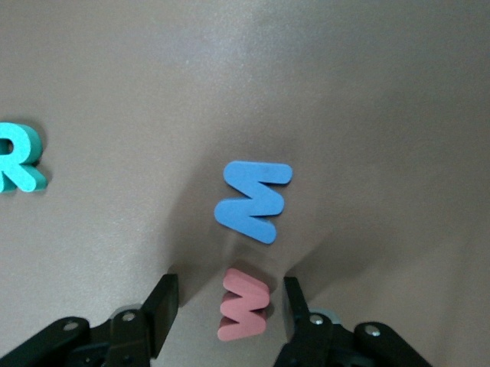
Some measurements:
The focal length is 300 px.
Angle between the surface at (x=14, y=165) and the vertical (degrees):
89°
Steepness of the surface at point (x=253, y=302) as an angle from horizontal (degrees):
2°
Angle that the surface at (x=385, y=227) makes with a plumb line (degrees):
90°
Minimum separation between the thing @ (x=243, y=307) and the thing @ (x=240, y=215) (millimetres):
19 millimetres
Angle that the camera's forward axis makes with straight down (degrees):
7°
